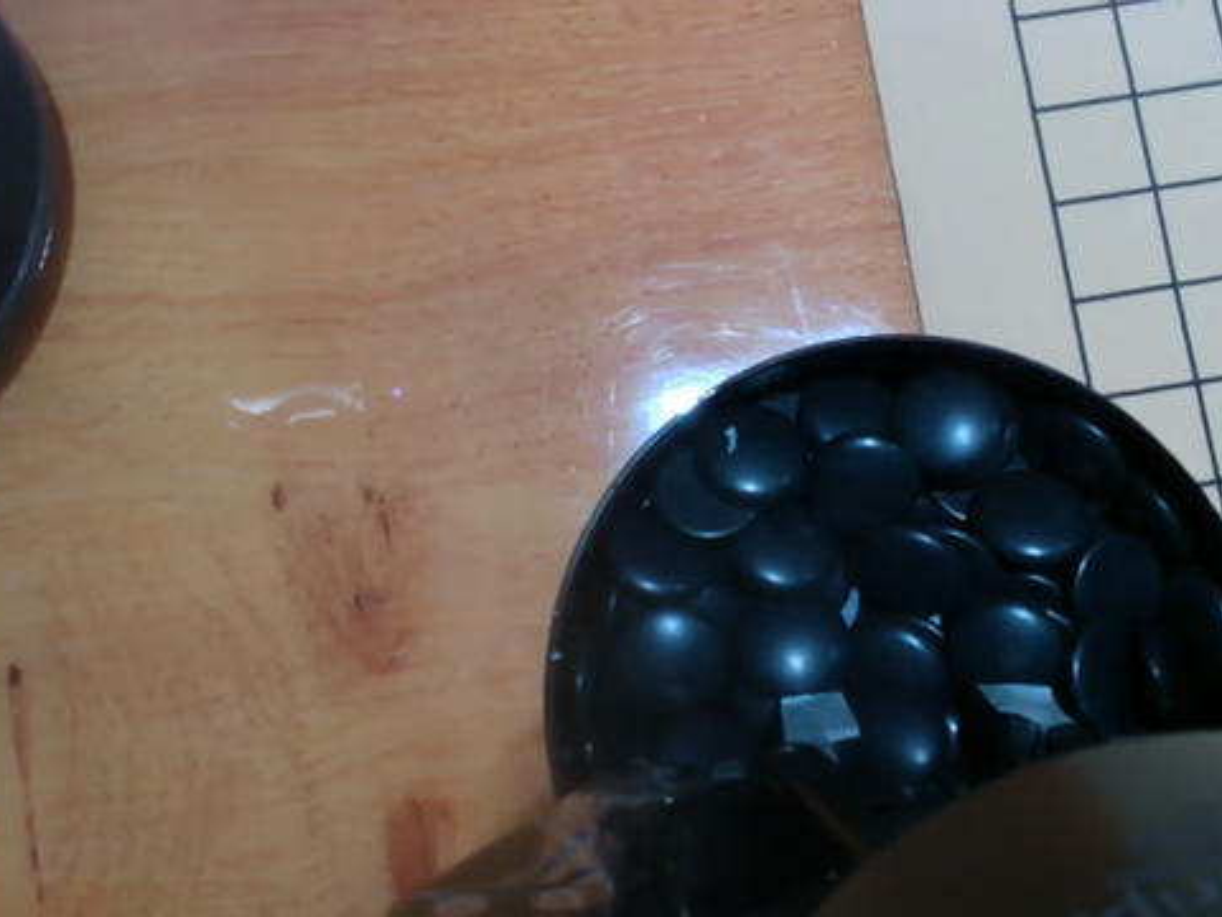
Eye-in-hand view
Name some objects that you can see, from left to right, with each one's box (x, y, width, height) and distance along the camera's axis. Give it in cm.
black round lid: [606, 509, 112, 90]; 21.6 cm
black round lid: [611, 609, 117, 104]; 21.6 cm
black round lid: [652, 448, 104, 89]; 21.7 cm
black round lid: [695, 405, 109, 102]; 21.8 cm
black round lid: [733, 507, 107, 89]; 21.9 cm
black round lid: [736, 604, 114, 94]; 21.8 cm
black round lid: [797, 377, 94, 69]; 22.1 cm
black round lid: [807, 433, 112, 104]; 21.9 cm
black round lid: [838, 693, 114, 97]; 21.5 cm
black round lid: [845, 614, 107, 86]; 21.9 cm
black round lid: [850, 527, 115, 89]; 22.0 cm
black round lid: [894, 369, 124, 118]; 21.9 cm
black round lid: [947, 576, 125, 114]; 21.6 cm
black round lid: [970, 471, 120, 97]; 21.9 cm
black round lid: [1023, 408, 105, 91]; 21.8 cm
black round lid: [1072, 532, 91, 90]; 21.7 cm

